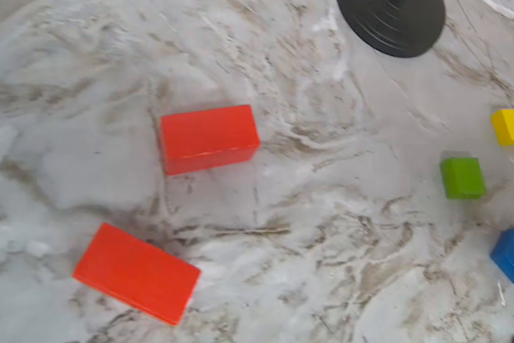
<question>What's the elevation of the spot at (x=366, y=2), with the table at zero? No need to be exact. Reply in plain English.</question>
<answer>Relative to the table, the height of the spot at (x=366, y=2) is 2 centimeters.</answer>
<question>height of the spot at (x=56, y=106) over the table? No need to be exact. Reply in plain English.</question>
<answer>The spot at (x=56, y=106) is 0 centimeters above the table.</answer>
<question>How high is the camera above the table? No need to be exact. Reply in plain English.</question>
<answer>The lens's height over the table is 28 centimeters.</answer>
